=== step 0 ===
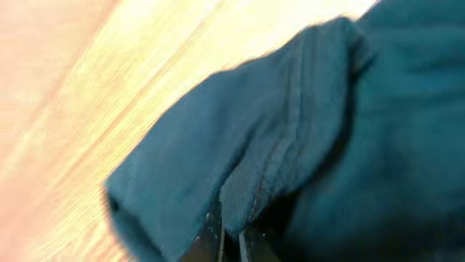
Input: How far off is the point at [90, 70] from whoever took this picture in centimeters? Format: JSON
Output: {"value_cm": 32.8}
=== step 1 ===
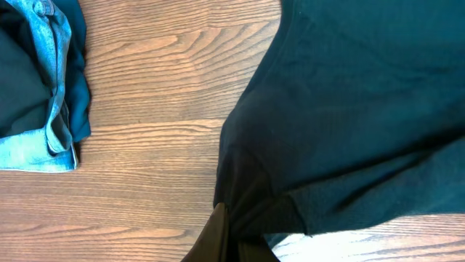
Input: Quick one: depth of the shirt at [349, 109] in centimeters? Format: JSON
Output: {"value_cm": 27.1}
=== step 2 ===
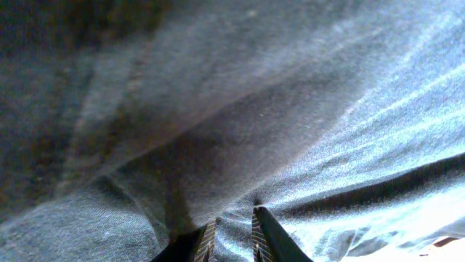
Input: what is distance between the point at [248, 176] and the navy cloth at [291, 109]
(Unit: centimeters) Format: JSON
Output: {"value_cm": 3.2}
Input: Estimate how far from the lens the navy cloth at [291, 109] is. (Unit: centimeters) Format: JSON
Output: {"value_cm": 9.1}
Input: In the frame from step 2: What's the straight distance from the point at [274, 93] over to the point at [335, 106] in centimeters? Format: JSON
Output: {"value_cm": 2.7}
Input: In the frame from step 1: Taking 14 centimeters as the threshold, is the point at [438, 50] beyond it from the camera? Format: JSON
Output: {"value": true}
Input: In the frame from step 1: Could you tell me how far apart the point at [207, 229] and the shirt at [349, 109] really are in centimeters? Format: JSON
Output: {"value_cm": 25.1}
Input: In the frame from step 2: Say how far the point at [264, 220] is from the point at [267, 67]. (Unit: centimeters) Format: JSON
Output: {"value_cm": 5.0}
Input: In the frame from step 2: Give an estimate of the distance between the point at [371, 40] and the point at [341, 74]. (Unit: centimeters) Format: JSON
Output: {"value_cm": 1.4}
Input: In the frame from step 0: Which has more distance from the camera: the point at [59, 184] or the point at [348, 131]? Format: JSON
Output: {"value": "point at [59, 184]"}
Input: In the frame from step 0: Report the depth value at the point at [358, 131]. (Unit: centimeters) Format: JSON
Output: {"value_cm": 11.8}
